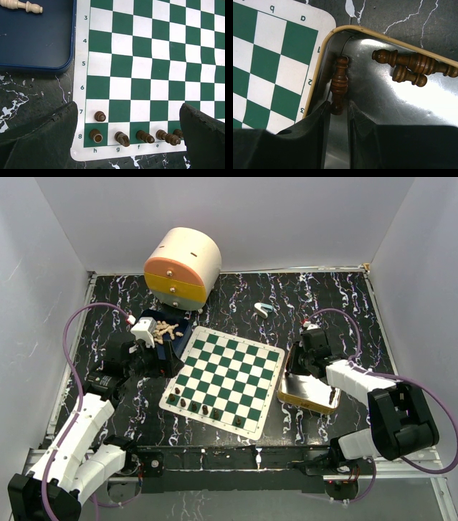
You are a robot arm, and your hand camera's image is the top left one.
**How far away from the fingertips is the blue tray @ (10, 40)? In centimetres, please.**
20.5 centimetres

